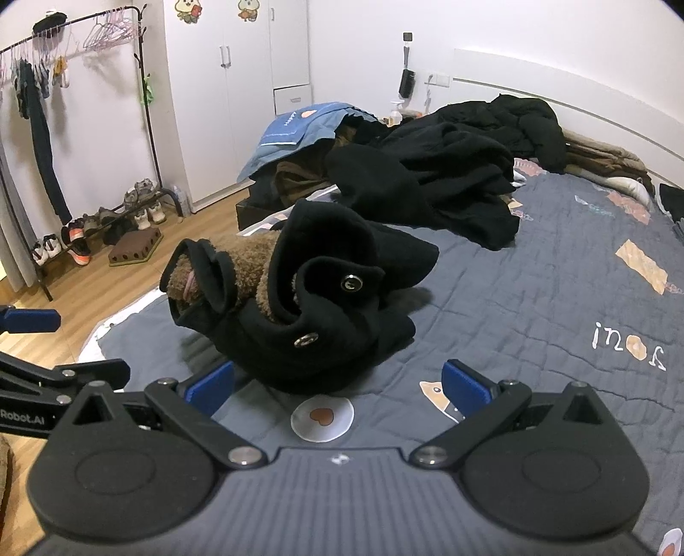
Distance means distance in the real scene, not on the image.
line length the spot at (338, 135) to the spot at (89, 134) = 165.6 centimeters
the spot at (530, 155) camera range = 115.3 centimeters
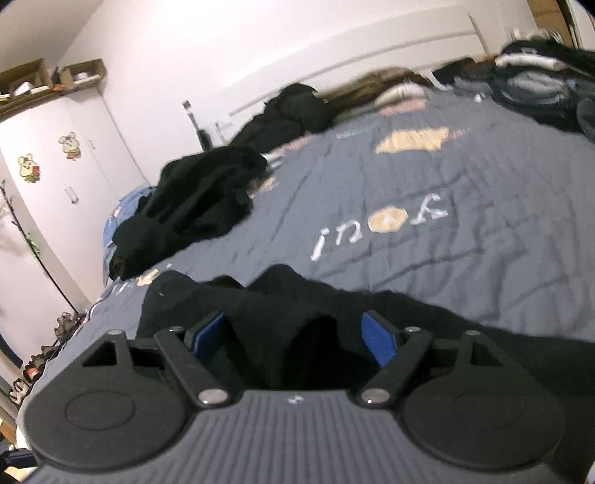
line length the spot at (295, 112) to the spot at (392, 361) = 140.4 centimeters
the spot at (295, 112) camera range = 127.5 centimeters
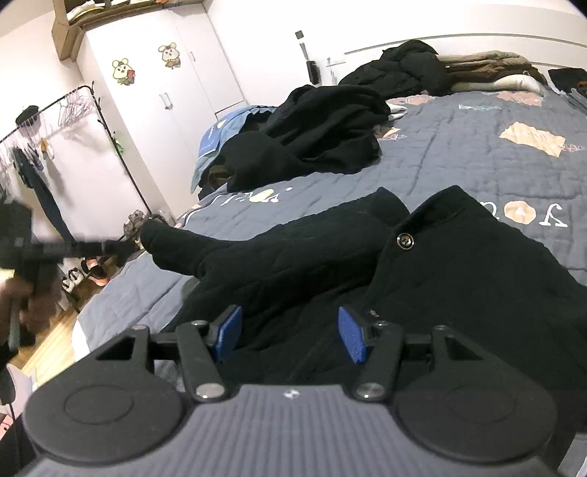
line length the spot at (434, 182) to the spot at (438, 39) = 137.1 centimeters
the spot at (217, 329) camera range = 9.7 centimeters
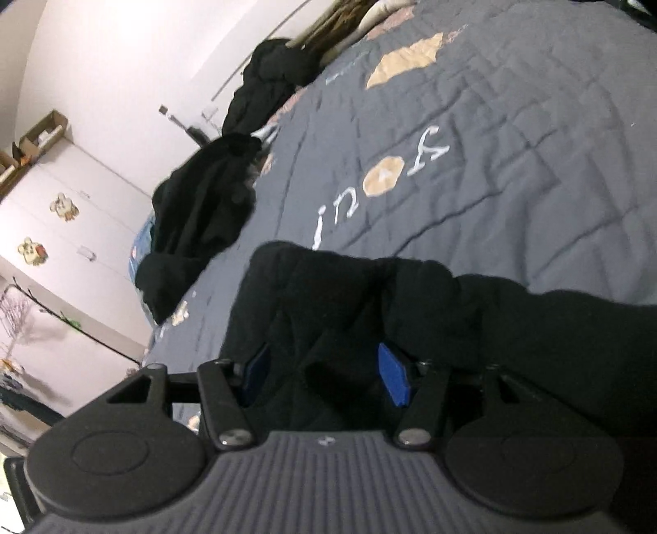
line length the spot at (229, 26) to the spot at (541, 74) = 171.3 centimeters
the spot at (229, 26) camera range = 120.2 centimeters
